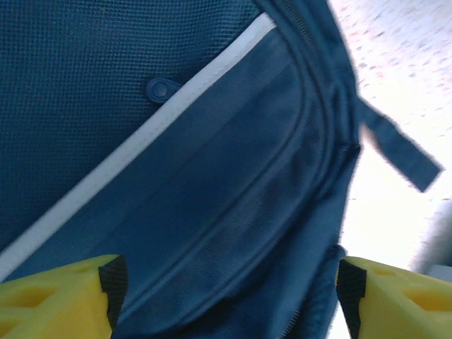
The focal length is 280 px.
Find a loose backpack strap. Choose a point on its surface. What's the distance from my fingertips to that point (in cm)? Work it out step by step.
Where the fingertips would meet: pixel (229, 270), depth ≈ 9.3 cm
Loose backpack strap: pixel (399, 152), depth ≈ 20.2 cm
Forward = object depth − fingertip depth = 20.2 − 9.3 = 10.9 cm
Right of the fingertips ≈ 12.8 cm
Down from the fingertips ≈ -4.7 cm
Distance = √(forward² + right² + down²) = √(10.9² + 12.8² + (-4.7)²) = 17.5 cm
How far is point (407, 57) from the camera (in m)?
0.204
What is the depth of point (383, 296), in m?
0.066
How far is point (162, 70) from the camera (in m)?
0.130
